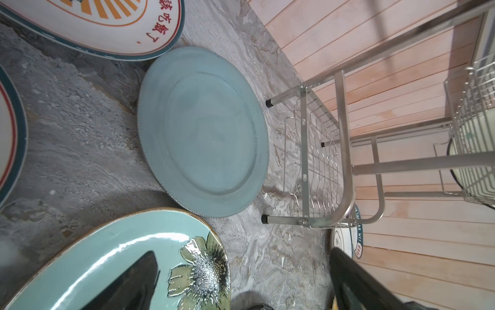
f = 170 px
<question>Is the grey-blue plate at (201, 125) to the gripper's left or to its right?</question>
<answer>Left</answer>
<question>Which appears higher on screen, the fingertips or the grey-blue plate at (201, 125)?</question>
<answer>The grey-blue plate at (201, 125)</answer>
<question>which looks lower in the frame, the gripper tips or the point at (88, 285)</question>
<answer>The point at (88, 285)</answer>
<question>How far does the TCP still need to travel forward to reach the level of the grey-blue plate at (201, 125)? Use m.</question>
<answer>0.185 meters</answer>
